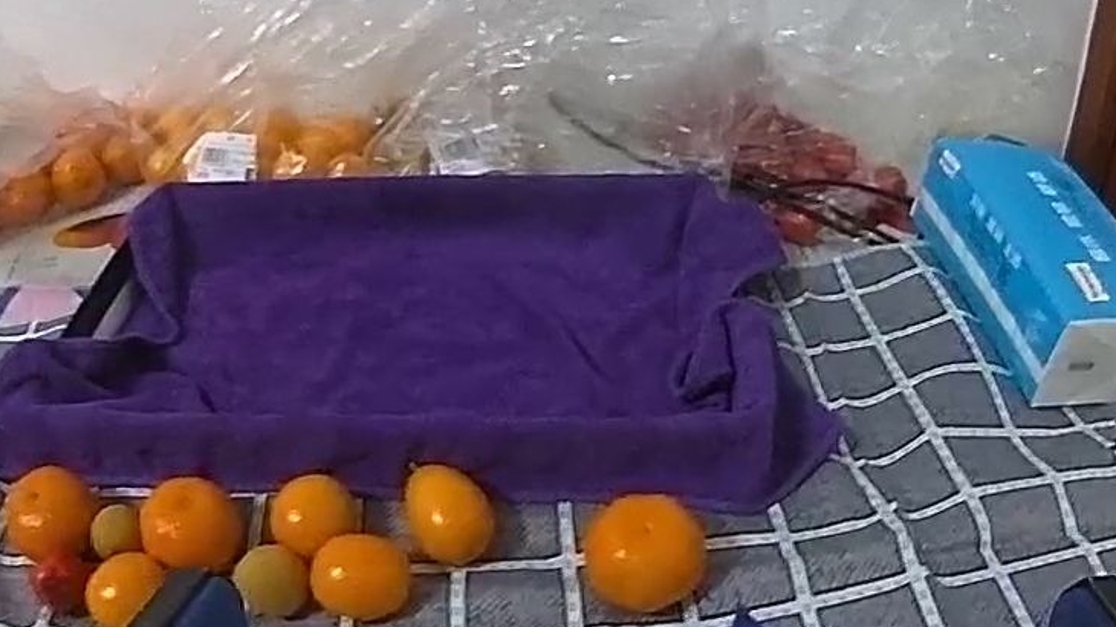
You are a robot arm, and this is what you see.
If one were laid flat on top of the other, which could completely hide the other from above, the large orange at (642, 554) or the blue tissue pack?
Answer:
the blue tissue pack
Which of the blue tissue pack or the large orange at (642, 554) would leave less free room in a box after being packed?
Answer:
the blue tissue pack
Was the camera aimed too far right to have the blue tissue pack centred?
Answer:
no
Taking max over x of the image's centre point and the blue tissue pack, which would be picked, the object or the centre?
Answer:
the object
